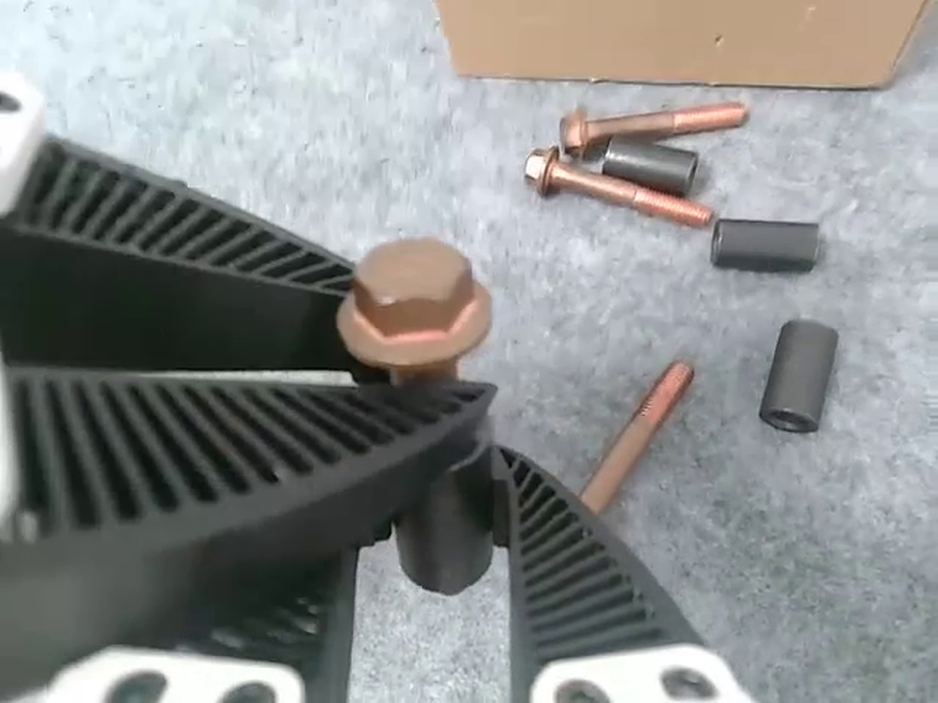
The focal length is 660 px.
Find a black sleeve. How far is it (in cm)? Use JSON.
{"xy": [440, 545], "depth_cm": 12.0}
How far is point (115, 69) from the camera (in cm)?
36.0
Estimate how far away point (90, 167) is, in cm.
9.1
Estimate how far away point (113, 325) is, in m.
0.086
